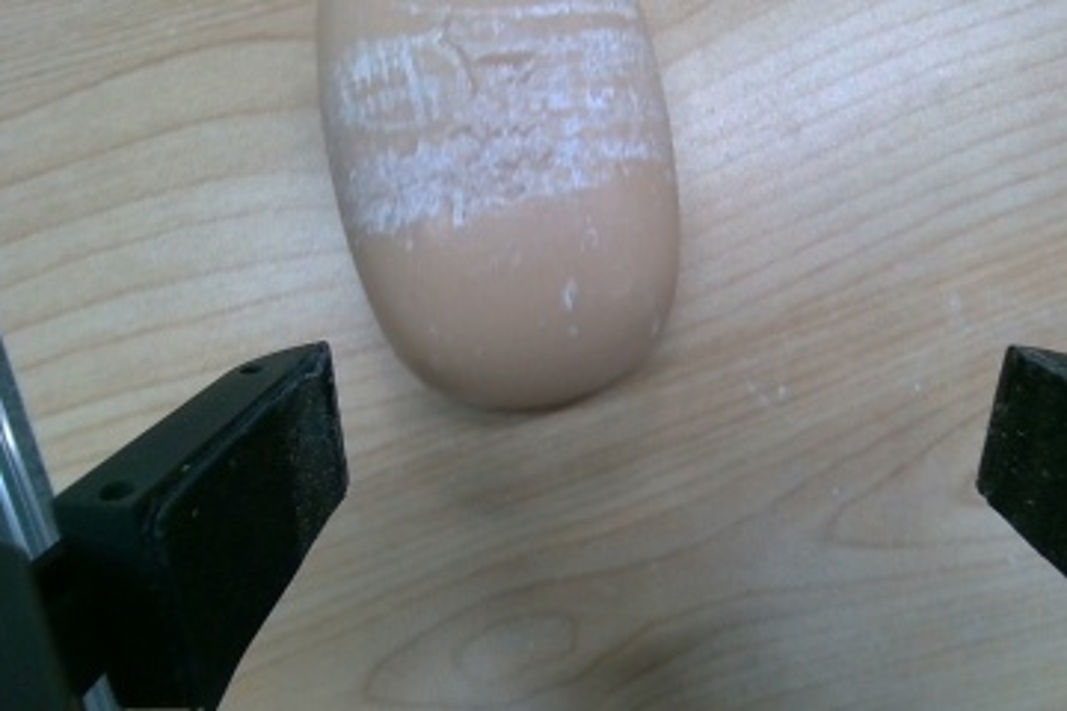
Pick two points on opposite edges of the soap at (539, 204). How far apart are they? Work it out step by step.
Physical size ≈ 5.5 cm
Opposite edges: (339, 204), (677, 204)
Size in pixels = 677 - 339 = 338 px
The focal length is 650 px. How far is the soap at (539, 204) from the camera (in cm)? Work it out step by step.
Depth = focal length · physical size / size in pixels = 650 · 5.5 / 338 = 10.6 cm
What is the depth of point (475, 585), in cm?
12.8
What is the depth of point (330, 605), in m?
0.129
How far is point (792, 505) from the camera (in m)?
0.128
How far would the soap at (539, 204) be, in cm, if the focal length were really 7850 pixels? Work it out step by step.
Depth = focal length · physical size / size in pixels = 7850 · 5.5 / 338 = 127.7 cm
